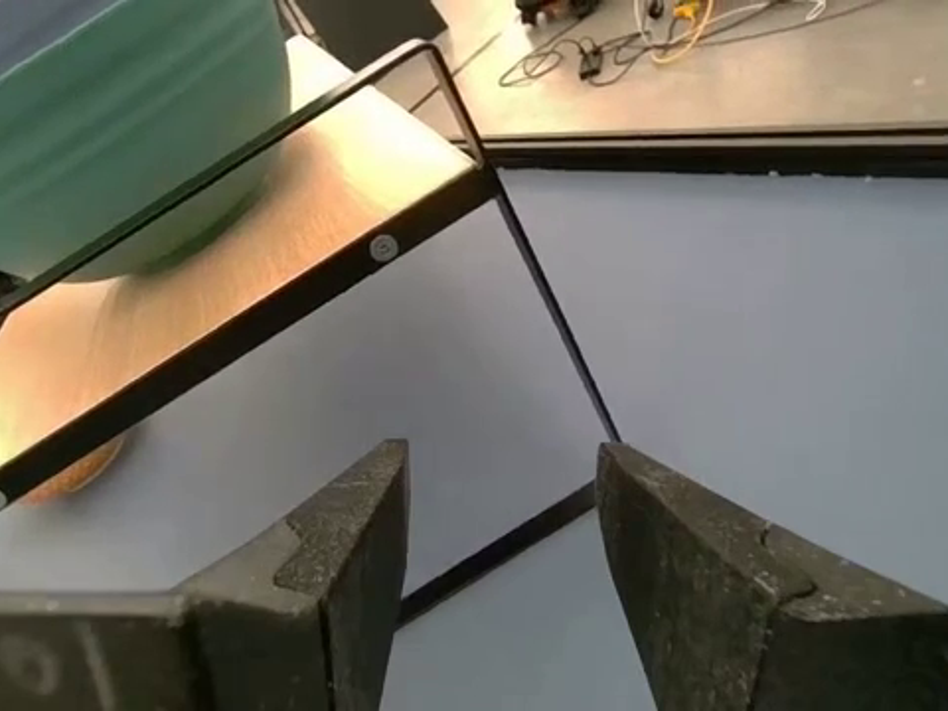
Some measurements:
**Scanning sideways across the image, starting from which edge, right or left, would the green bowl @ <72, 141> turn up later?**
right

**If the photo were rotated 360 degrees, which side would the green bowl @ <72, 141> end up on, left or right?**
left

